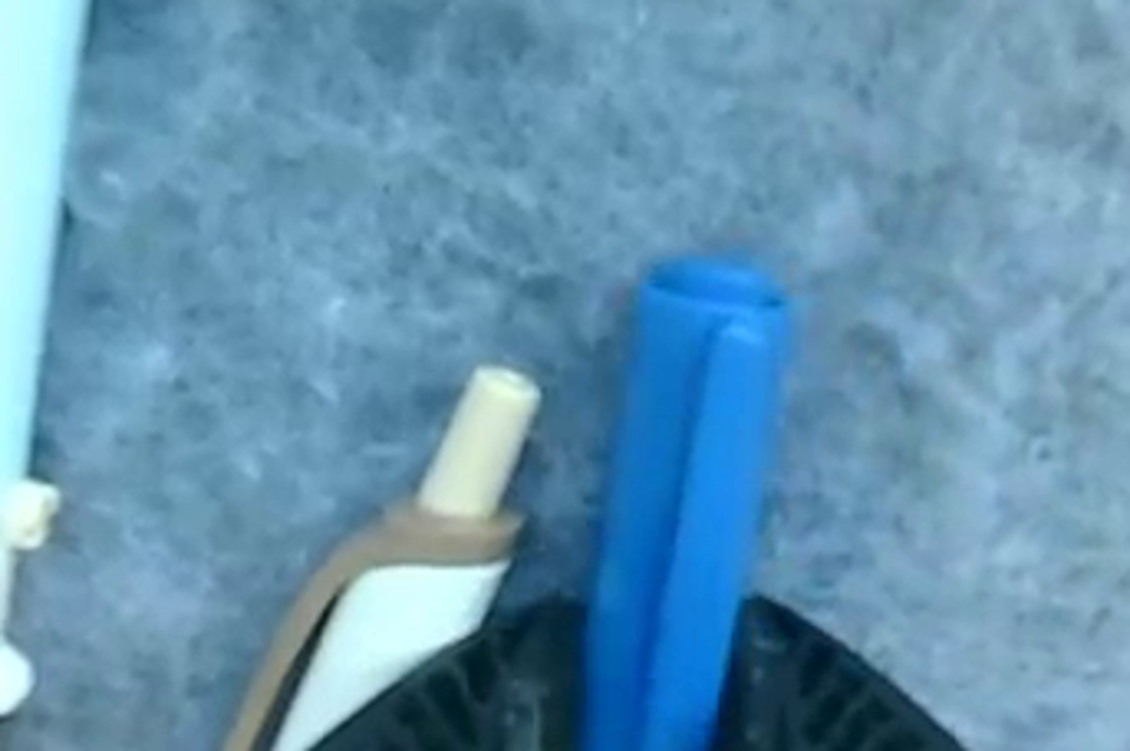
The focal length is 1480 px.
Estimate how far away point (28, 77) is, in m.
0.105
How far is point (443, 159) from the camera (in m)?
0.113
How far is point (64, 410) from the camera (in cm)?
11.7
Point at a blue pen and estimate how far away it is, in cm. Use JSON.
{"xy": [709, 321], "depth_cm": 10.2}
